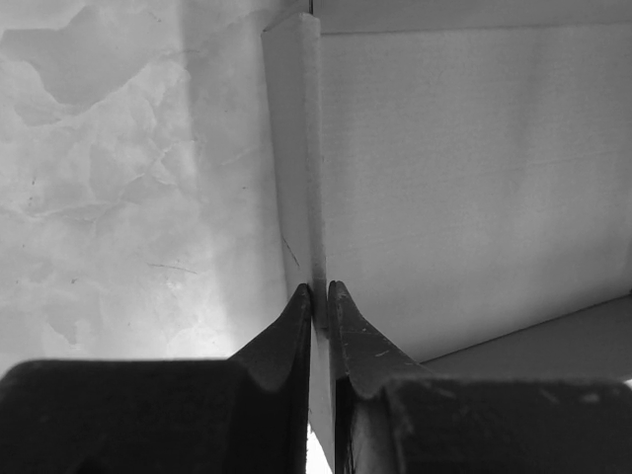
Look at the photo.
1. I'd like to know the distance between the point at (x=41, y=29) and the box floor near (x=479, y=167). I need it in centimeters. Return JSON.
{"result_cm": 19.2}
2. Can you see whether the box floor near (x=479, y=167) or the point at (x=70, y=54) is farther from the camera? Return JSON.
{"result": "box floor near (x=479, y=167)"}
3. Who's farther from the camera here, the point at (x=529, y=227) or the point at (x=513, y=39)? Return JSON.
{"result": "point at (x=529, y=227)"}
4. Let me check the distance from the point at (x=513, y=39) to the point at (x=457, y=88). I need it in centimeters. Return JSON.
{"result_cm": 3.6}
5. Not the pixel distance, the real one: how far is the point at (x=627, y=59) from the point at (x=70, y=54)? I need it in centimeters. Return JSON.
{"result_cm": 26.7}
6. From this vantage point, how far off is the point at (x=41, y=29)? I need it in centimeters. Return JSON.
{"result_cm": 14.0}
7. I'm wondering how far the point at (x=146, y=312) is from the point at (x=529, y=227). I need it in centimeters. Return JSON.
{"result_cm": 20.8}
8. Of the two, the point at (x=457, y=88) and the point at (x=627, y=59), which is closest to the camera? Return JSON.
{"result": "point at (x=457, y=88)"}
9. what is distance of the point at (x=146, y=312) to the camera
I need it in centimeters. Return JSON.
{"result_cm": 18.4}
